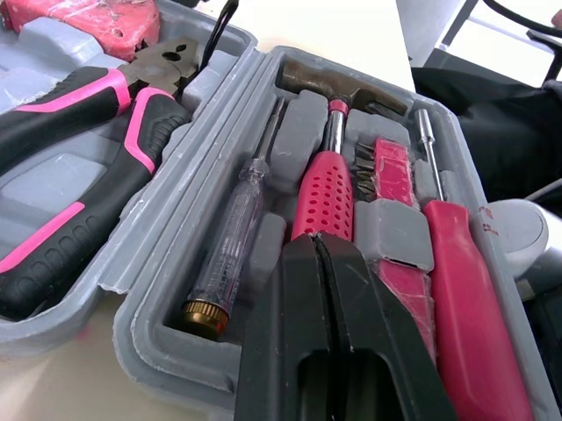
Which of the spot at pixel (248,57) and the pink hammer handle located at (326,189) is the camera farther from? -> the spot at pixel (248,57)
For this image, determine the depth of the spot at pixel (260,226). Roughly is fine. -> approximately 116 mm
What's the camera's distance to the spot at pixel (288,183)? Roughly is fine. -> approximately 140 mm
How far does the spot at pixel (148,390) lie from the point of view of this shot? Roughly is fine. -> approximately 73 mm
How far is the spot at pixel (356,296) from where the picture was taken? Roughly is fine. -> approximately 64 mm
